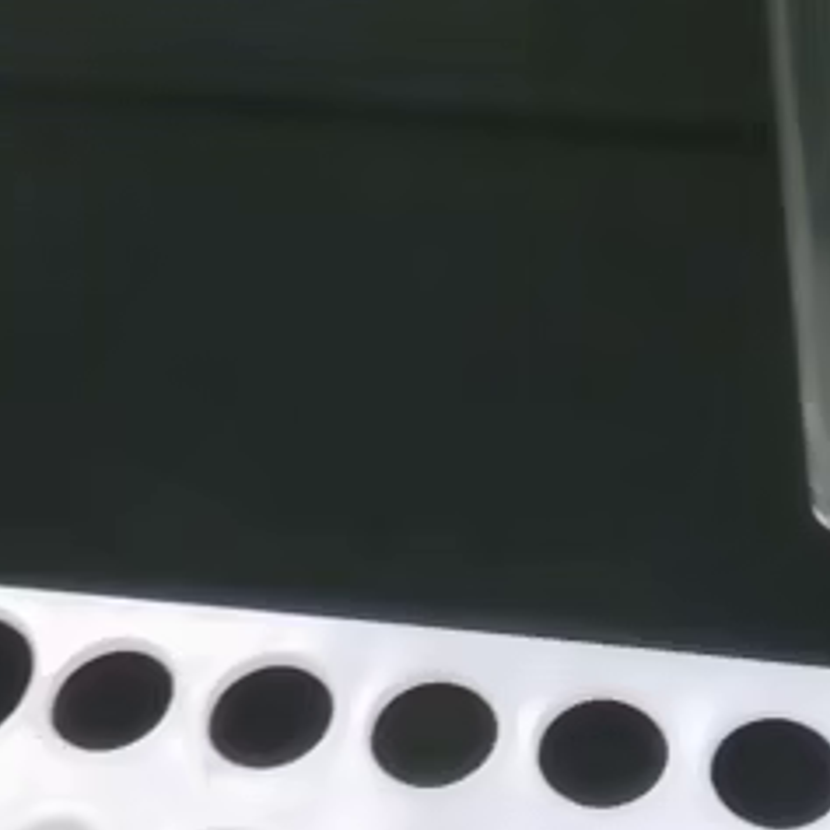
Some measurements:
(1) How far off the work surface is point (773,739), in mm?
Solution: It's 88 mm up.
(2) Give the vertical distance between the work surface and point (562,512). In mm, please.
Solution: Its height is 0 mm.
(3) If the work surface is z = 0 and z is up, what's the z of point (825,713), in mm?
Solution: It's 90 mm up.
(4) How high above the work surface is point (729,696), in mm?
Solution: It's 89 mm up.
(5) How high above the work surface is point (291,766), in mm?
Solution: Its height is 90 mm.
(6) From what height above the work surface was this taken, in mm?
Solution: It's 392 mm up.
